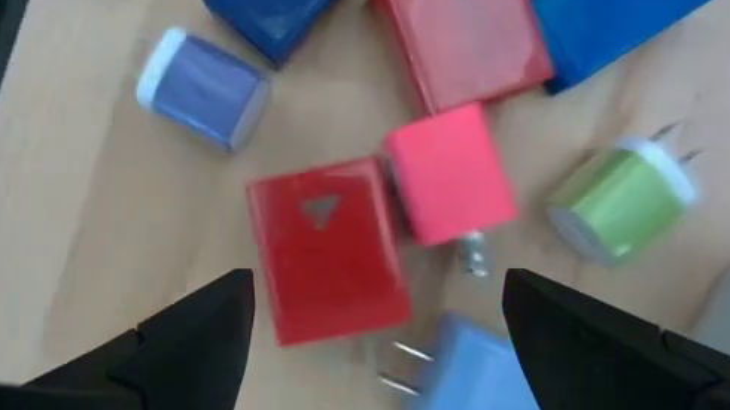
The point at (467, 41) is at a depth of 15.0 cm.
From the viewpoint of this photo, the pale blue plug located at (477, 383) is 14.8 cm away.
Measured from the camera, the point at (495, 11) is 15.1 cm away.
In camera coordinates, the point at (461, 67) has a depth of 15.0 cm.
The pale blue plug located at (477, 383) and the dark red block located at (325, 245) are 6.2 cm apart.
